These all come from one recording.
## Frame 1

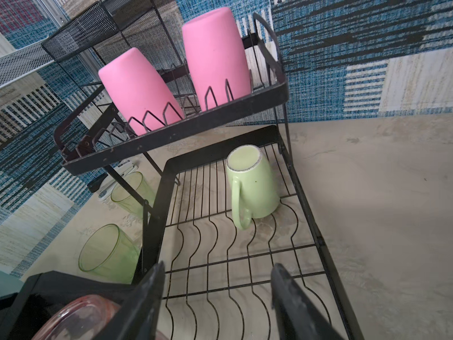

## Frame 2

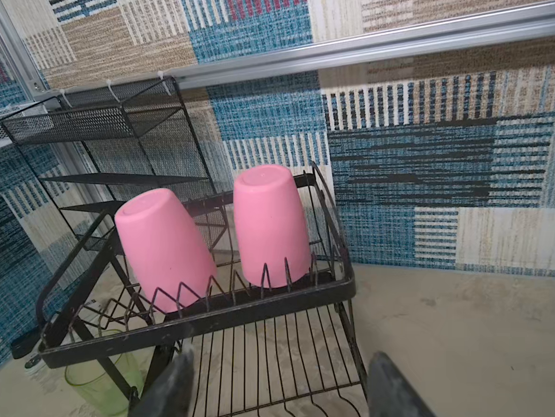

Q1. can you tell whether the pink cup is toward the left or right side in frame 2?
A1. left

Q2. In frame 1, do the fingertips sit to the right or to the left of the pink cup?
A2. right

